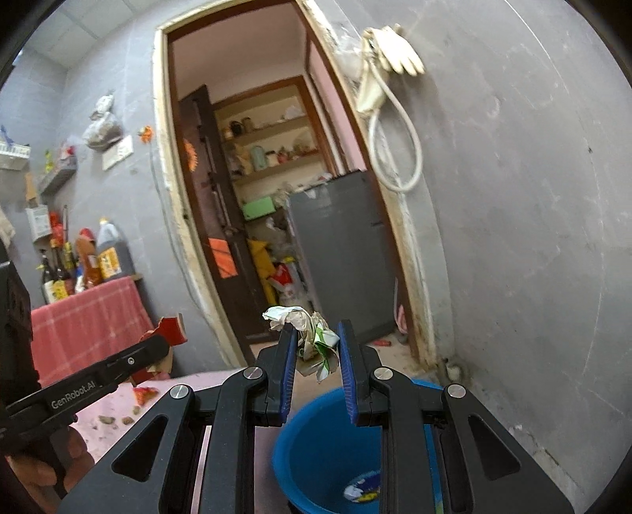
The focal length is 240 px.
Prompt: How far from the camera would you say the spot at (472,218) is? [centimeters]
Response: 54.7

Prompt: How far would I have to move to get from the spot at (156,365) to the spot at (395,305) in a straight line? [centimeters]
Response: 117.1

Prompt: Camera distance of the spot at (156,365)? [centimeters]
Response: 14.5

